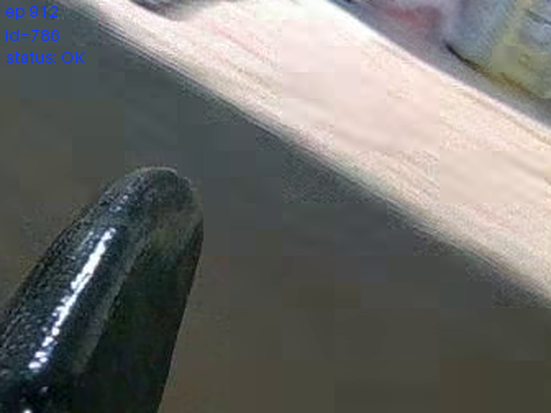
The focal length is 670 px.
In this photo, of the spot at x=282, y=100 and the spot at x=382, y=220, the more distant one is the spot at x=282, y=100.
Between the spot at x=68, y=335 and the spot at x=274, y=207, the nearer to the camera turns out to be the spot at x=68, y=335.
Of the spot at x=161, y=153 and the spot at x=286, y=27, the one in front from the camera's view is the spot at x=161, y=153.
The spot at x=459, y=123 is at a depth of 31.6 centimeters.
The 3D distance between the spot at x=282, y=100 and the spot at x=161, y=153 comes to 4.5 centimeters.
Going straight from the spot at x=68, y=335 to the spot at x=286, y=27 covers 29.5 centimeters.
